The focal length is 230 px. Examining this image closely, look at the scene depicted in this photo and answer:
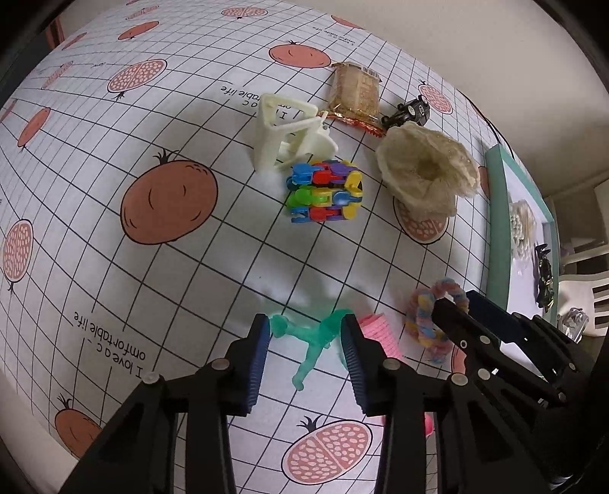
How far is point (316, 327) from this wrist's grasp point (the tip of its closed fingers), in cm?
1.6

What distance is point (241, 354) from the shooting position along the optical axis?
3.14 inches

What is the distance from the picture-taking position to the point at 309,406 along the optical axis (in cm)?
13.2

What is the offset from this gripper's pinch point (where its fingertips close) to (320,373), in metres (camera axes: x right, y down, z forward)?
(0.011, 0.037, 0.007)

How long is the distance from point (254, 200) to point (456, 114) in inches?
13.15

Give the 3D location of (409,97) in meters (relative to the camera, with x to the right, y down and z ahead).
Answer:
(0.131, -0.203, 0.215)

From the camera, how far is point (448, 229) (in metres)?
0.186

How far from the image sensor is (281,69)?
174 mm

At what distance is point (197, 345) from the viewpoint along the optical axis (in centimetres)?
12.3

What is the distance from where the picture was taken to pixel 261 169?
14.8cm

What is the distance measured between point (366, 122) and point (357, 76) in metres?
0.057

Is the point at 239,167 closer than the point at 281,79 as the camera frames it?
Yes

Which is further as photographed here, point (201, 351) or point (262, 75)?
point (262, 75)

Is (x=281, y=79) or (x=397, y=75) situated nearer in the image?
(x=281, y=79)

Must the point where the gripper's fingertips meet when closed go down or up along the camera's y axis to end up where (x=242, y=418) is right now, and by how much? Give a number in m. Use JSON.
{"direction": "down", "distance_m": 0.065}

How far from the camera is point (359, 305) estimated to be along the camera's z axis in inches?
5.97

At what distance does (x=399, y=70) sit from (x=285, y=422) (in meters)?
0.415

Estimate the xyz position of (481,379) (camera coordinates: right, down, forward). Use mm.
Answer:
(75, 50, 68)

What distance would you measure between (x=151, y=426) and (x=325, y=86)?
267 mm

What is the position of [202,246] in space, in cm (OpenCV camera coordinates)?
(-6.2, -0.9, 13.3)

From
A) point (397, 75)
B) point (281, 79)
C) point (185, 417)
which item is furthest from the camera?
point (397, 75)

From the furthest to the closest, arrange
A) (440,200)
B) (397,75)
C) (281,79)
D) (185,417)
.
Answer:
(397,75), (281,79), (440,200), (185,417)

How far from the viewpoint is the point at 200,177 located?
13.9 cm

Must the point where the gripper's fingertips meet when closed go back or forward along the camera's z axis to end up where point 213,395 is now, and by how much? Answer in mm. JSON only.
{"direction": "back", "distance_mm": 73}

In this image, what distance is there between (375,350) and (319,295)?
65mm

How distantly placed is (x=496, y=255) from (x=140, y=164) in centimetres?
33.9

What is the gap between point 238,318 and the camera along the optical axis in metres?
0.132
